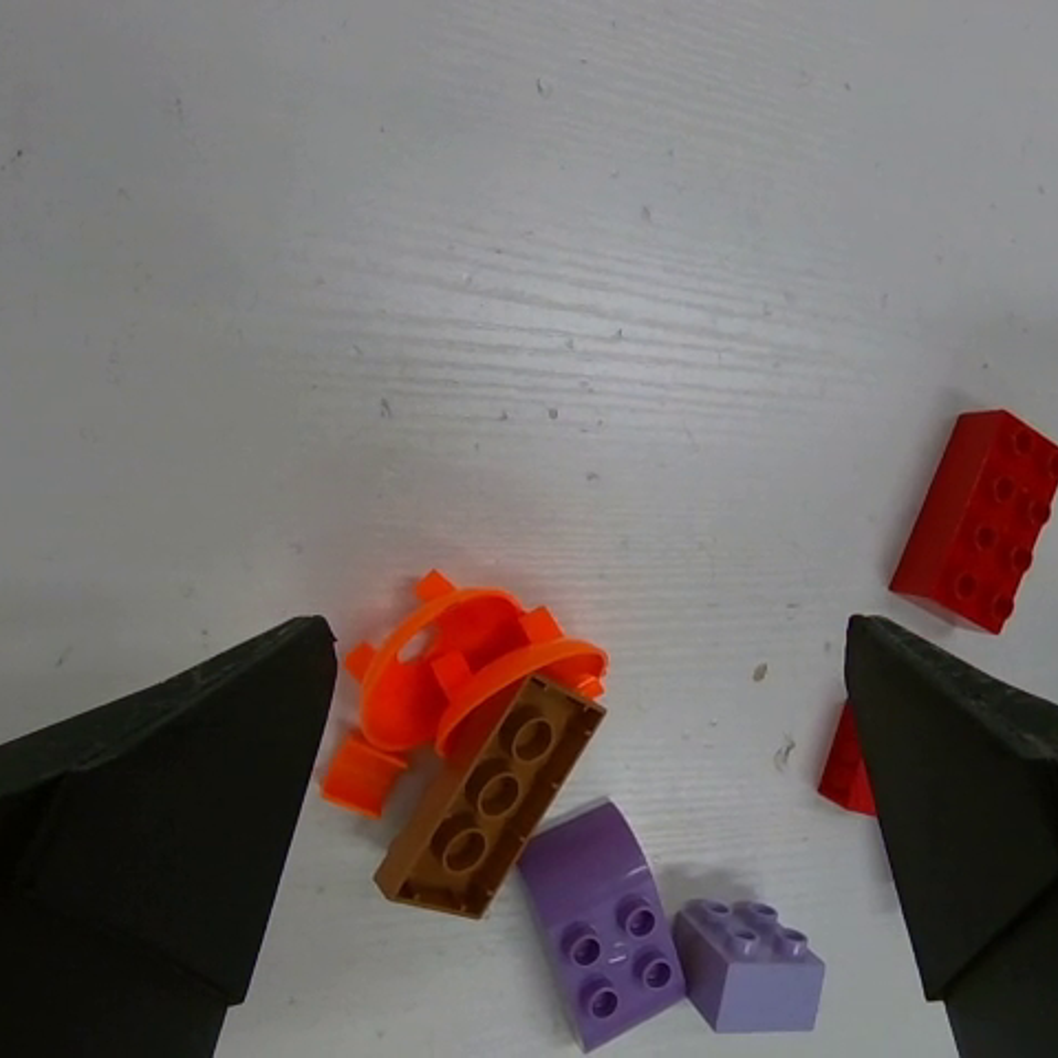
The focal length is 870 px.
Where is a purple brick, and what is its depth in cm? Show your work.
Position in the image: (598, 909)
Endpoints: (545, 944), (659, 904)
Apparent span = sqrt((659 - 545)**2 + (944 - 904)**2) = 121 px
Physical span ~ 3.1 cm
Distance = focal length * physical span / apparent span = 870 * 3.1 / 121 = 22.3 cm
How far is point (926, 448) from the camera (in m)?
0.275
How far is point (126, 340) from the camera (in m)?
0.194
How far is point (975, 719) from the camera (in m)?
0.096
